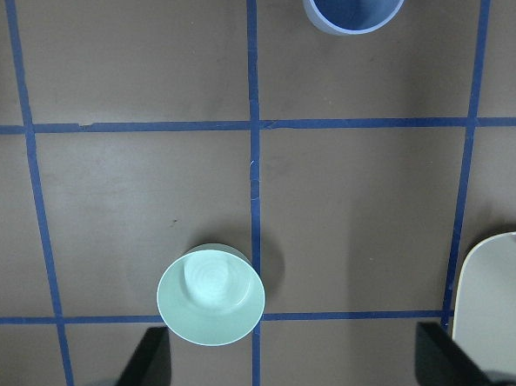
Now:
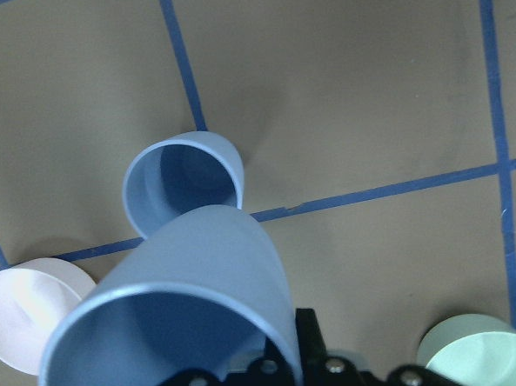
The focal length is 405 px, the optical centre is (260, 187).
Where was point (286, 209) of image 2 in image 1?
[79, 124]
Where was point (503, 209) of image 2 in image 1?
[251, 160]
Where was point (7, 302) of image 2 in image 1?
out of view
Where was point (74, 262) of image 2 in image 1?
out of view
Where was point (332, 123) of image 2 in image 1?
[125, 59]
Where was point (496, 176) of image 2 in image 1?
[249, 132]
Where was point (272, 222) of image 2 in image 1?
[66, 134]
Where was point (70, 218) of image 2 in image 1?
out of view
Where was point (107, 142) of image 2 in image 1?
out of view
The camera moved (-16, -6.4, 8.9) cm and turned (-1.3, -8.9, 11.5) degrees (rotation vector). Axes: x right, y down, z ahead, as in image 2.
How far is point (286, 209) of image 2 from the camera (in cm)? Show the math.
Match in image 1: (79, 124)
Lens distortion: small
With the camera's turn undone = (79, 124) rotated by (1.3, 8.9, -11.5) degrees = (140, 148)
Disparity in x = 140 - 286 = -146 px
Pixels from centre = 140 - 260 = -120 px
Depth = (focal length · move right - pixels from centre · move ahead) / disparity = (405 · (-16) - (-120) · 8.9) / (-146) = (-6480 - (-1068)) / (-146) = -5412 / (-146) = 37.1 cm
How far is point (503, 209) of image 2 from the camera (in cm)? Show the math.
Match in image 1: (251, 160)
Lens distortion: small
With the camera's turn undone = (251, 160) rotated by (1.3, 8.9, -11.5) degrees = (308, 147)
Disparity in x = 308 - 503 = -195 px
Pixels from centre = 308 - 260 = 48 px
Depth = (focal length · move right - pixels from centre · move ahead) / disparity = (405 · (-16) - 48 · 8.9) / (-195) = (-6480 - 427.2) / (-195) = -6907.2 / (-195) = 35.4 cm
